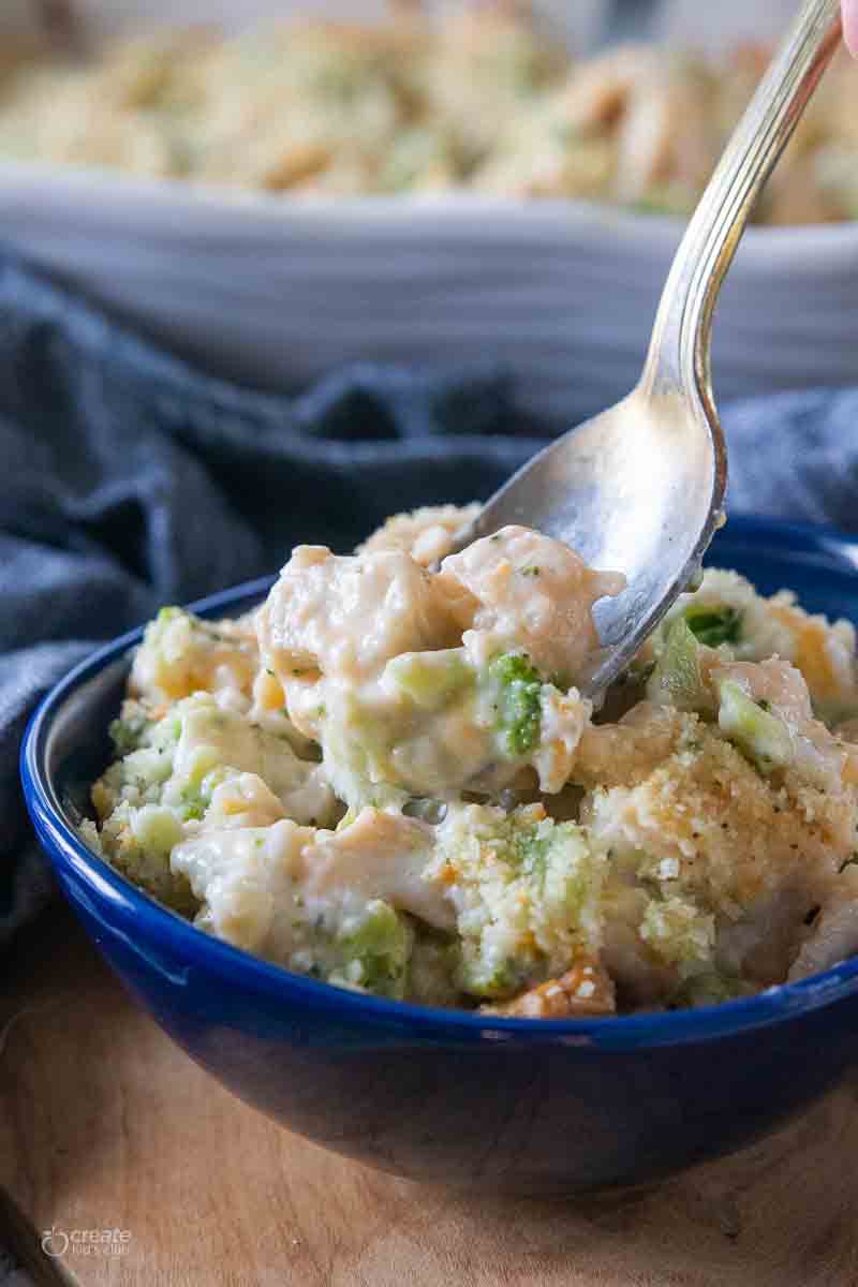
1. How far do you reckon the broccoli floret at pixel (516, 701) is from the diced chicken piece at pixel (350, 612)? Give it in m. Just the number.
0.032
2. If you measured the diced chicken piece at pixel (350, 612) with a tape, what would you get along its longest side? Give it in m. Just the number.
0.029
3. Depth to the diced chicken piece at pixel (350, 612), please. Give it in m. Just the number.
0.371
